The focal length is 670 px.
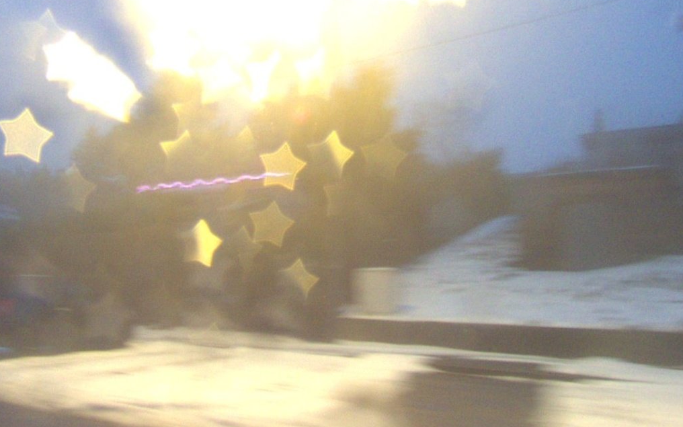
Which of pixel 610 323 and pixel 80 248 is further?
pixel 80 248

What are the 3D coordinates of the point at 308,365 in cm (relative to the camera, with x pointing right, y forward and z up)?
(-57, 1130, -250)

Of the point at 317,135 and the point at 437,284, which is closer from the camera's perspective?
the point at 437,284

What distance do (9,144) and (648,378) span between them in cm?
933

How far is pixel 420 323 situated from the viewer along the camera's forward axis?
41.4 feet

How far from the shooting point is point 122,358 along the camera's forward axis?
11710mm

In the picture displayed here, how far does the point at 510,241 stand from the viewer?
52.5 ft

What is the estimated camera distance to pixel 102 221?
19293mm

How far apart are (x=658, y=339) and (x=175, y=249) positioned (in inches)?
472

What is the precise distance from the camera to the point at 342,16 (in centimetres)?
113

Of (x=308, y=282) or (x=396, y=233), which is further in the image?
(x=396, y=233)

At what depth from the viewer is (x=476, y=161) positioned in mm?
25337

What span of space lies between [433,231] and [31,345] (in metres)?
11.6

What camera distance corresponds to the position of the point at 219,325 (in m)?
14.6

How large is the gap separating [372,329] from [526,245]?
432 centimetres

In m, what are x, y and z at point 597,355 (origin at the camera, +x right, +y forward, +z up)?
(3.97, 11.02, -2.17)

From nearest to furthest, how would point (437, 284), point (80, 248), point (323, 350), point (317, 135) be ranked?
point (323, 350) < point (437, 284) < point (80, 248) < point (317, 135)

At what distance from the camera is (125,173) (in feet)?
167

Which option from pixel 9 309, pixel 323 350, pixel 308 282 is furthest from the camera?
pixel 308 282

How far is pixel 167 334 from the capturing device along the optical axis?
15102mm

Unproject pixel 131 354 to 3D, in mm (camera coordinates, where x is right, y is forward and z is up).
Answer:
(-4157, 12776, -2699)

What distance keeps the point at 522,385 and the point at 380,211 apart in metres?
8.10

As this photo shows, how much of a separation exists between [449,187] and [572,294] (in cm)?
961
